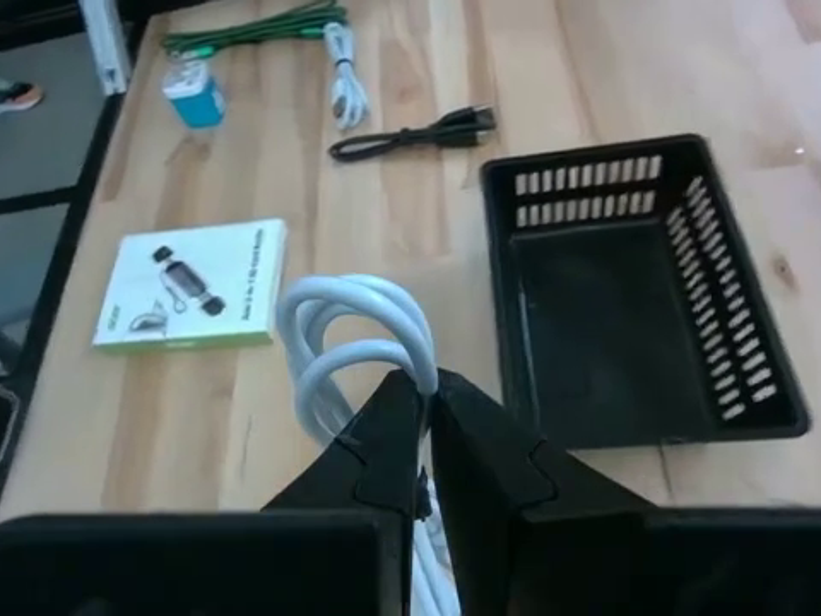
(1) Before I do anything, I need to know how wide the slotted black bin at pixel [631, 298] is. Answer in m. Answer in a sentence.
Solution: In reality, the slotted black bin at pixel [631, 298] is 0.112 m wide.
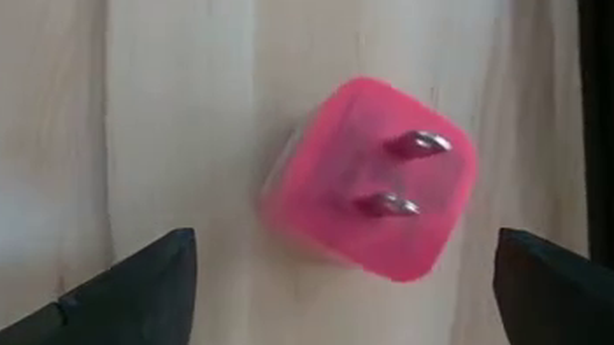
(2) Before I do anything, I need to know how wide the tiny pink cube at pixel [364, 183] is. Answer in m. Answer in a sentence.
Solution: In reality, the tiny pink cube at pixel [364, 183] is 0.035 m wide.
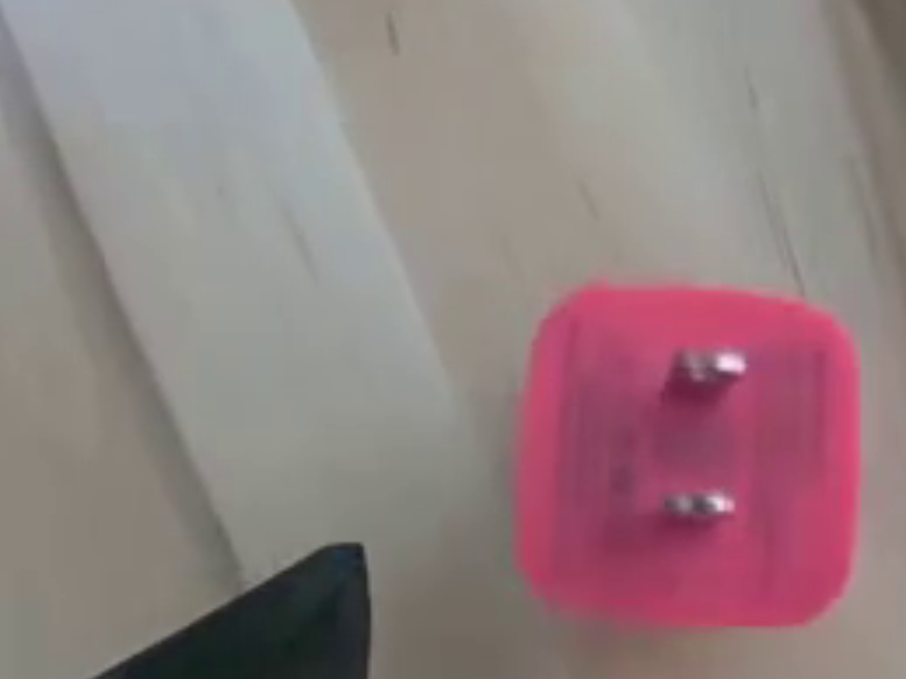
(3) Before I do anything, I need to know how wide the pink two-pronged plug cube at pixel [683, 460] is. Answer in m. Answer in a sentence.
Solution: In reality, the pink two-pronged plug cube at pixel [683, 460] is 0.034 m wide.
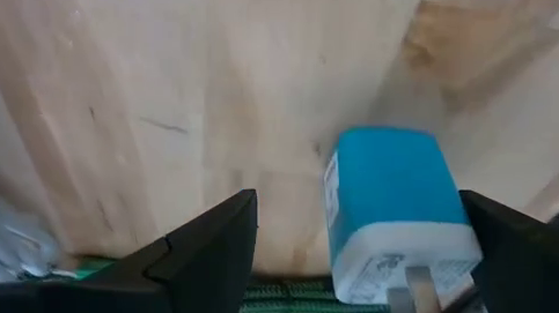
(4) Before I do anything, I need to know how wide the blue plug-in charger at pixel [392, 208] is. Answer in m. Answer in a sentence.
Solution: In reality, the blue plug-in charger at pixel [392, 208] is 0.033 m wide.
